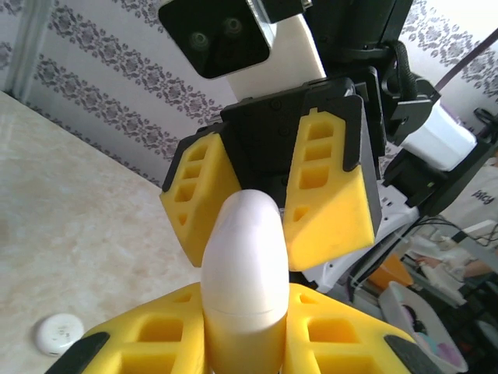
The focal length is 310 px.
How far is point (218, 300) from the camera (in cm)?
6.8
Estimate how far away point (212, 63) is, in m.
0.150
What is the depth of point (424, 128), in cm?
31.7
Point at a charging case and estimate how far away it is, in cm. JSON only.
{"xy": [243, 249], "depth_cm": 6.9}
